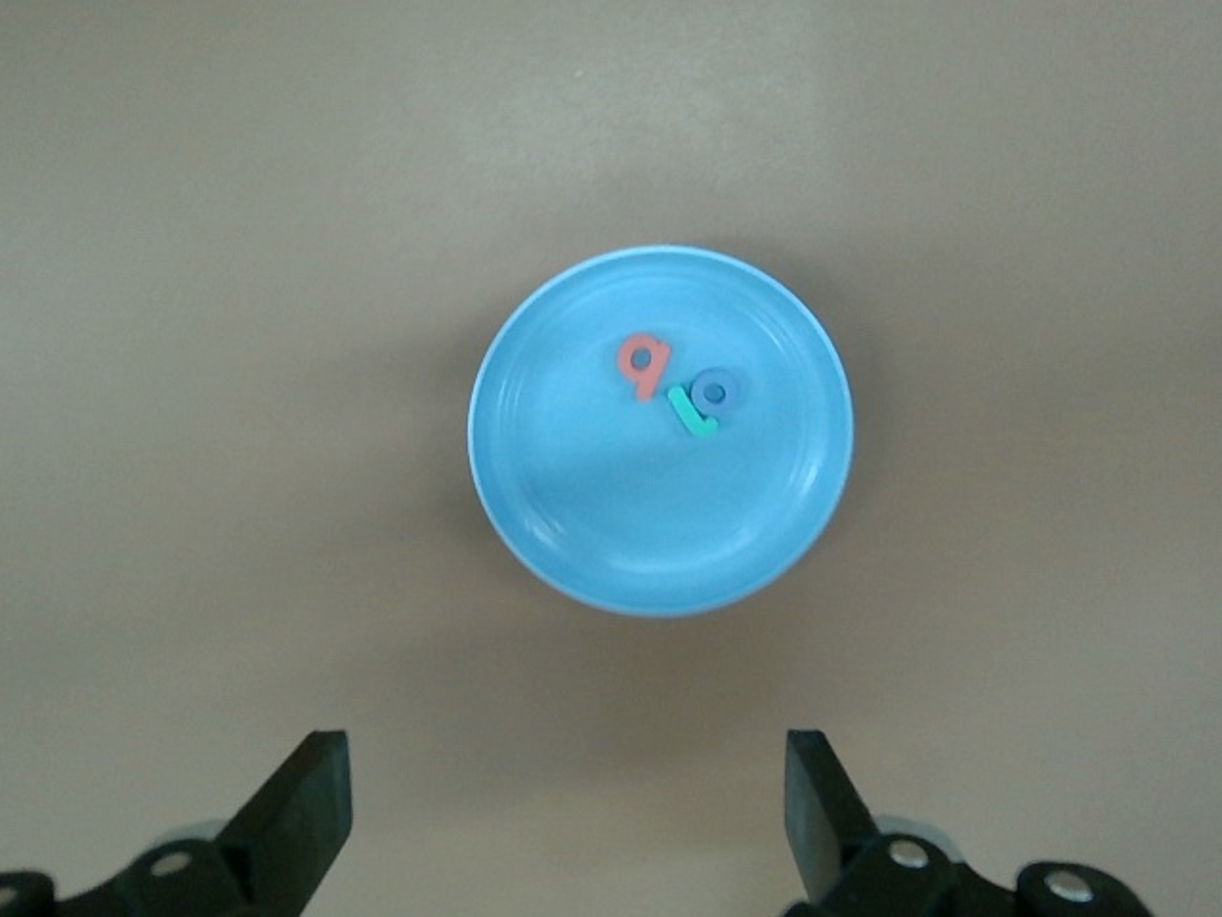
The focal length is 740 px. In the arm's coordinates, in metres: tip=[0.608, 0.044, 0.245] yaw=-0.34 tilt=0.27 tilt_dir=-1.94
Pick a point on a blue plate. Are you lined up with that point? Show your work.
Blue plate: at (659, 501)
Going straight down, the gripper lands at: (598, 423)
Offset right in the image ≈ 0.032 m
Offset up in the image ≈ -0.045 m
Image right, in the arm's axes = (cos(yaw), sin(yaw)) = (cos(-0.34), sin(-0.34)) = (0.943, -0.333)
Image up, in the arm's axes = (-sin(yaw), cos(yaw)) = (0.333, 0.943)
Move = offset right · image right + offset up · image up = 0.032 · (0.943, -0.333) + (-0.045) · (0.333, 0.943) = (0.015, -0.053) m
New position = tip + move = (0.608, 0.044) + (0.015, -0.053) = (0.623, -0.009) m
Length of the move = √(0.015² + (-0.053)²) = 0.055 m
Lined up (within 0.02 m)? 0.055 ≥ 0.02, so no
